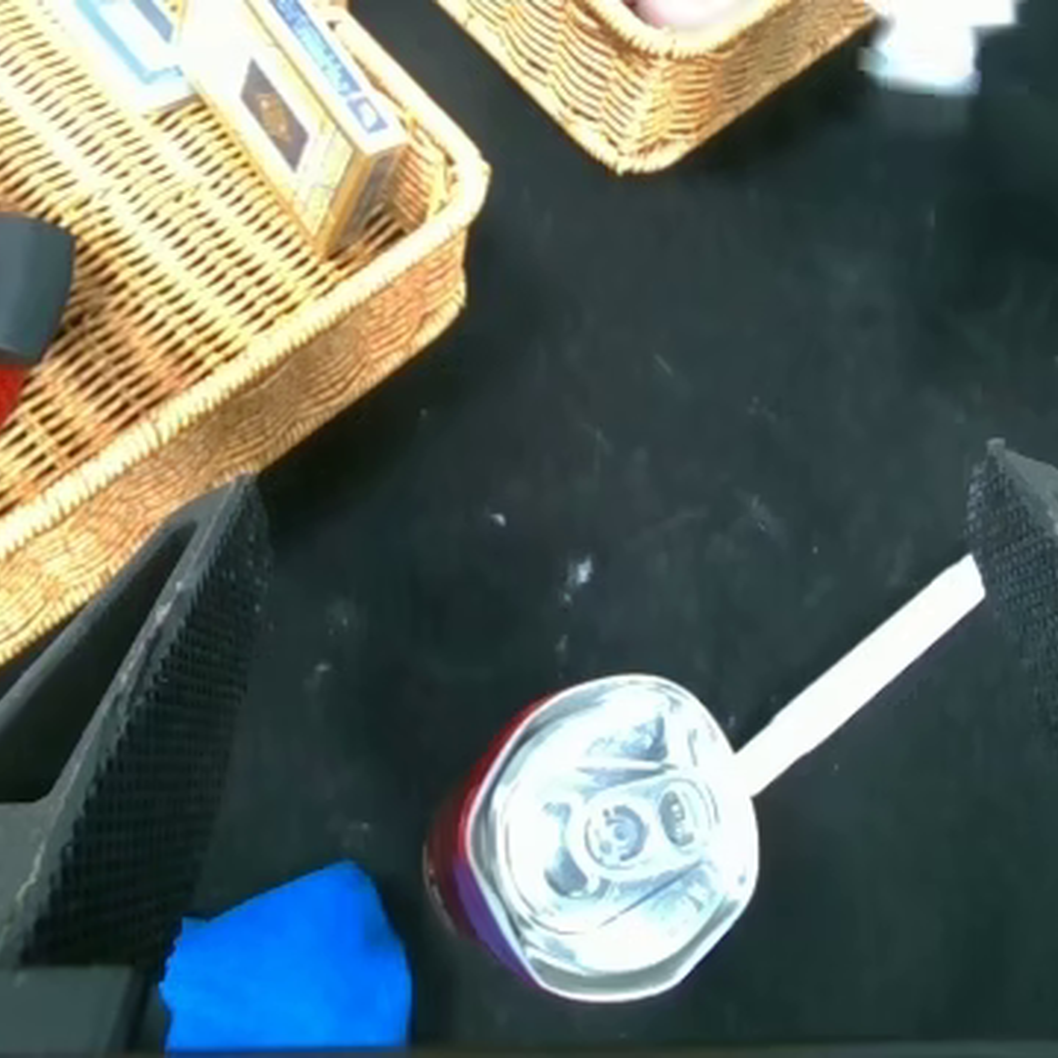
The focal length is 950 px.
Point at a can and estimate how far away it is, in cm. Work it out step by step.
Pixel: (595, 841)
Opposite edges: (507, 966), (709, 714)
Size in the image = √((709 − 507)² + (966 − 714)²) = 323 px
Actual size ≈ 5.7 cm
Distance = focal length × actual size ÷ size in the image = 950 × 5.7 ÷ 323 = 16.8 cm
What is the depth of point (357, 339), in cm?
31.3
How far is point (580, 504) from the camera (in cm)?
34.9
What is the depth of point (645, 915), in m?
0.161
